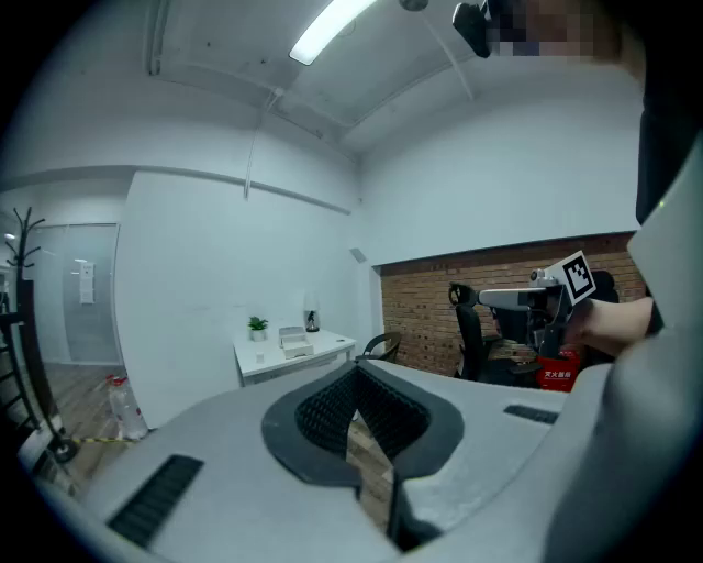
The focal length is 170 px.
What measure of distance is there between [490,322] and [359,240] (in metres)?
1.68

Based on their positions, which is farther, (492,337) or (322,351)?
(492,337)

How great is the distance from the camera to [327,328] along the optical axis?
176.5cm

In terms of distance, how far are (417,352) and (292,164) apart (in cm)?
250.2

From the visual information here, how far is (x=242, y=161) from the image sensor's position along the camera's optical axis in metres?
1.16

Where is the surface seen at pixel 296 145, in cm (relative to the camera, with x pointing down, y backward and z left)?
(-152.4, -152.7, 63.7)

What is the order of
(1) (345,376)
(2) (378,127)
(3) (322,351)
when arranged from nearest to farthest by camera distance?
(1) (345,376)
(3) (322,351)
(2) (378,127)

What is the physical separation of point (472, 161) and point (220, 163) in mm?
2292

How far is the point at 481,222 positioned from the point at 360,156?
1.97 m

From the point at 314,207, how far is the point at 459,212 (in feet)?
4.89

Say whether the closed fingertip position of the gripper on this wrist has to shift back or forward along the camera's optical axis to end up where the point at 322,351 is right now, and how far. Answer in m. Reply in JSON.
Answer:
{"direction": "forward", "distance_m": 0.912}

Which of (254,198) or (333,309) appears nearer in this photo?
(254,198)

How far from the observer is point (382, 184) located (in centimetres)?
191.9

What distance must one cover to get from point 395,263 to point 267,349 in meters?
1.57

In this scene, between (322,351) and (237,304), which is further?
(237,304)

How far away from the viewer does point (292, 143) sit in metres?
1.50

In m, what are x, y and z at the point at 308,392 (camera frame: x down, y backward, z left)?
(0.055, -0.071, 0.022)

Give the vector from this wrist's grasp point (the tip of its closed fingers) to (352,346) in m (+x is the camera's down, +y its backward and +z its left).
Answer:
(0.444, -1.073, 0.010)

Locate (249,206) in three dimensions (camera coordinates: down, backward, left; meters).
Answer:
(-0.659, -1.274, 0.912)

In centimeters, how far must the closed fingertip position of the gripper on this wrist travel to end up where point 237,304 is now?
143.3

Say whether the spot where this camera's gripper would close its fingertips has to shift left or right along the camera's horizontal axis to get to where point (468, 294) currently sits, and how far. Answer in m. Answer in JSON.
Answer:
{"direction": "right", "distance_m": 0.705}

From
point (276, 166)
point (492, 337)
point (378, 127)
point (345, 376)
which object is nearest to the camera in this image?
point (345, 376)

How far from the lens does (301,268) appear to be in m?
1.61

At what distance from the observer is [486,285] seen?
126.6cm

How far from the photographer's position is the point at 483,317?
50.40 inches

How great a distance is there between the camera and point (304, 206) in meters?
1.66

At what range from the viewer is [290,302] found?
4.937 ft
